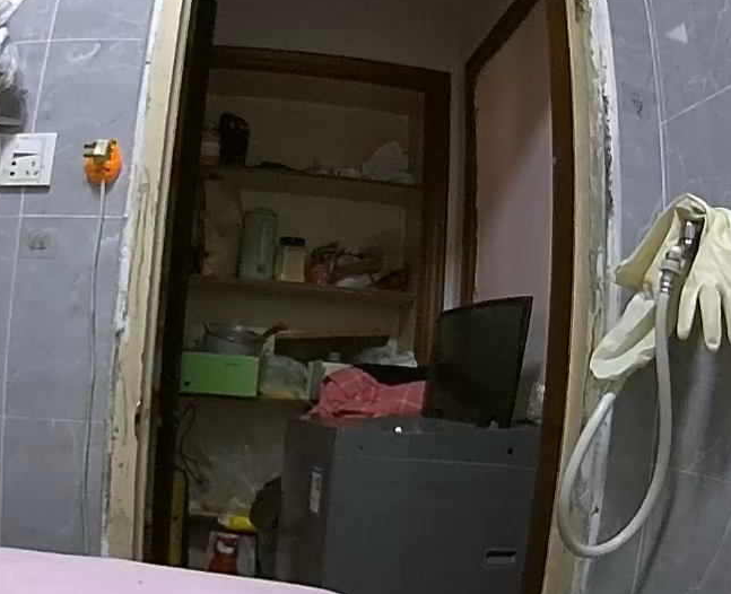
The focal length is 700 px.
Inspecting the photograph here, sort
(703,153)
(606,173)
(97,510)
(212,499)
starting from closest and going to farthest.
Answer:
(97,510) → (703,153) → (606,173) → (212,499)

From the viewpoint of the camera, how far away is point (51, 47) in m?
0.965

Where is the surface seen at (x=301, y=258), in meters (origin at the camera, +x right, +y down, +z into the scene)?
(-0.210, -0.131, 2.315)

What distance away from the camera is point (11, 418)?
2.907 feet

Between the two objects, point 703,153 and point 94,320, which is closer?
point 94,320

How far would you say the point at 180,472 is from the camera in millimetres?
2036

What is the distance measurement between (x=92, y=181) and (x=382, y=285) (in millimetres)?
1476

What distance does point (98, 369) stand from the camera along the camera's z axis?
3.037ft

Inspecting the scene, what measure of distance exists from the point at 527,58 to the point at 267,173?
94.5 centimetres

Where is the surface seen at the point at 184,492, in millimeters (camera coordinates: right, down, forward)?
(-554, 594, 2020)

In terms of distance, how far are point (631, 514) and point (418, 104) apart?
5.795ft

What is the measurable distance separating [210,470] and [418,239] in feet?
3.390

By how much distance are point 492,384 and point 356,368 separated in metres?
0.630

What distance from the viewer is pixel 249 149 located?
2.360m

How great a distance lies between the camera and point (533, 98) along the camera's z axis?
178.1 centimetres

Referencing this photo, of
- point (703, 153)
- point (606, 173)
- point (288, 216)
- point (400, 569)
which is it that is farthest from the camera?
point (288, 216)

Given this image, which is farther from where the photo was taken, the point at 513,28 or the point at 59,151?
the point at 513,28

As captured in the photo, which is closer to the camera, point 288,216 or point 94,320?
point 94,320

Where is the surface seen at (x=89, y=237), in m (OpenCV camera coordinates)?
(-0.387, -0.098, 0.945)

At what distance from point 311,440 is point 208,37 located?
1239 millimetres

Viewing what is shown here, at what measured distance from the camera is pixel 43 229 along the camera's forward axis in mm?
930

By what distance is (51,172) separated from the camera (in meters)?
0.937

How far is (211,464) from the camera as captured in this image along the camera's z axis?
215.7cm
